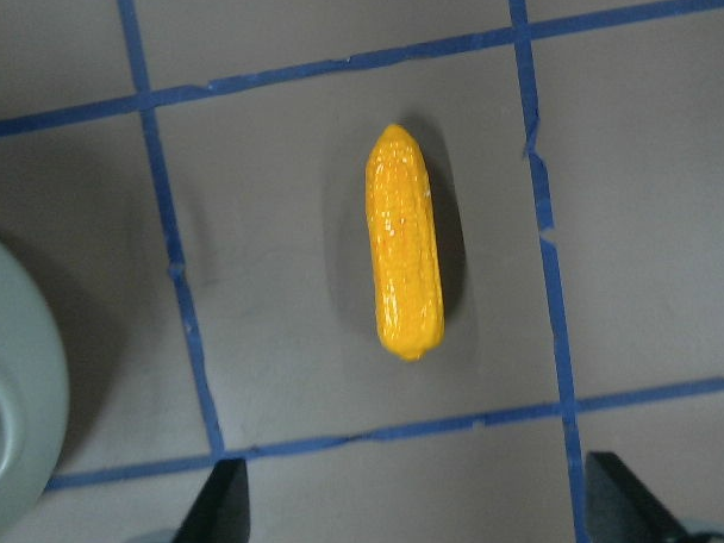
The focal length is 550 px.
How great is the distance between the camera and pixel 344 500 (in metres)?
0.377

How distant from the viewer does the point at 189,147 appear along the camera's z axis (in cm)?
34.5

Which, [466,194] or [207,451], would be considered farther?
[207,451]

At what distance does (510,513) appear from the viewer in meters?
0.373

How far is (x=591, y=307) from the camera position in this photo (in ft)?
1.148

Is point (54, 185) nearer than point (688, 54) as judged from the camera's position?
No

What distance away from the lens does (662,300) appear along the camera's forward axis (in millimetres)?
347

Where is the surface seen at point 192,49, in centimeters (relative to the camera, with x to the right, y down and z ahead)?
(-10.3, -13.5, 33.6)

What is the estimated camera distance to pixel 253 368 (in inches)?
14.41

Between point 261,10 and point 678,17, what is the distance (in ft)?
0.820

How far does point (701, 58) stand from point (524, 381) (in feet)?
0.743

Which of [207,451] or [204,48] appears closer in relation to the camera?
[204,48]

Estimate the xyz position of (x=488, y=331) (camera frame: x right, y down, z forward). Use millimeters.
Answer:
(82, 39, 356)

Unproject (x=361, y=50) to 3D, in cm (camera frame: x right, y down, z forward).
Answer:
(0.0, -13.4, 33.2)

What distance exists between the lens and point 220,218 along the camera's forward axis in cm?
35.2

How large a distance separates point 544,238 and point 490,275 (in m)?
0.041

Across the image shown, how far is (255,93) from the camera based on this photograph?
339 millimetres

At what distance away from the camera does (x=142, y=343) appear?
36.6 centimetres

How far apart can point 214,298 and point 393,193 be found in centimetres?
13.7

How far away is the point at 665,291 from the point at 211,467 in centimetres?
32.1

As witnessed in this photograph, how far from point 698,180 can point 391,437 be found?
0.837ft
